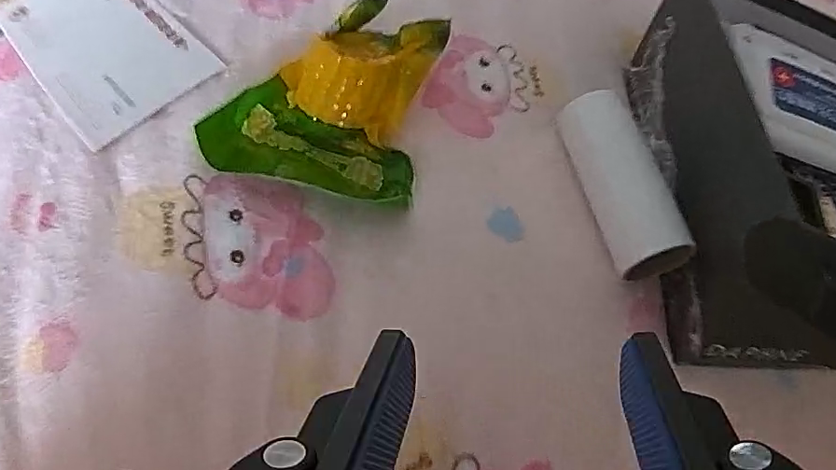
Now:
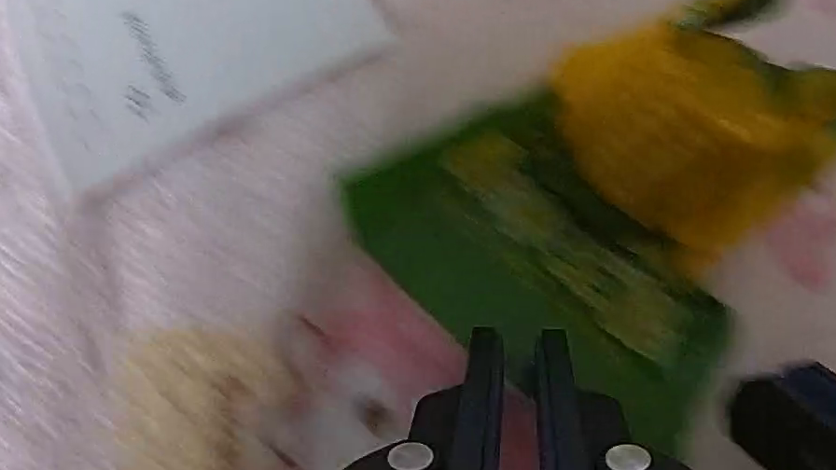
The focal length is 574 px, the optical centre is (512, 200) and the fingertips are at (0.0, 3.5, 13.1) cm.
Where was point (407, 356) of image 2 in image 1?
[244, 188]
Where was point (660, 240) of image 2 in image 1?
[361, 134]
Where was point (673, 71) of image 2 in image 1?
[330, 54]
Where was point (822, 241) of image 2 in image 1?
[488, 114]
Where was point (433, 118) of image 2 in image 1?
[230, 98]
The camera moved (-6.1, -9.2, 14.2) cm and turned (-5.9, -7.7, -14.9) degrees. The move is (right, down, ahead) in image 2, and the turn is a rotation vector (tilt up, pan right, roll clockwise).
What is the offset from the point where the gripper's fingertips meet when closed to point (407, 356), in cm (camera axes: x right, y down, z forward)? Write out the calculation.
Match in image 1: (244, 188)
Lens distortion: large, but it mostly cancels out here
Corrected for the turn = (244, 188) rotated by (5.9, 7.7, 14.9) degrees = (348, 75)
Parallax in y = 75 - 356 = -281 px
Pixels from centre = 75 - 200 = -125 px
Depth = (focal length · move down - pixels from centre · move ahead) / parallax = (574 · (-9.2) - (-125) · 14.2) / (-281) = (-5280.8 - (-1775)) / (-281) = -3505.8 / (-281) = 12.5 cm
Right of the camera ≈ -2.4 cm
Down from the camera ≈ 3.5 cm
From the fingertips = (right, down, depth) - fingertips = (-2.4, 3.5, 12.5) - (0.0, 3.5, 13.1) = (-2.4, 0.0, -0.6) cm
Between the fingers? maybe
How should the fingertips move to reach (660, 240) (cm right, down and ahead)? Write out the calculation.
Match in image 1: (361, 134)
Lens distortion: small
Corrected for the turn = (361, 134) rotated by (5.9, 7.7, 14.9) degrees = (468, 49)
Parallax in x = 468 - 660 = -192 px
Pixels from centre = 468 - 512 = -44 px
Depth = (focal length · move right - pixels from centre · move ahead) / parallax = (574 · (-6.1) - (-44) · 14.2) / (-192) = (-3501.4 - (-624.8)) / (-192) = -2876.6 / (-192) = 15.0 cm
Right of the camera = (x - centre x) · depth / focal length = (660 - 512) · 15.0 / 574 = 3.9 cm
Down from the camera = (y - centre y) · depth / focal length = (240 - 200) · 15.0 / 574 = 1.0 cm
From the fingertips = (right, down, depth) - fingertips = (3.9, 1.0, 15.0) - (0.0, 3.5, 13.1) = (3.9, -2.5, 1.9) cm
Between the fingers? no
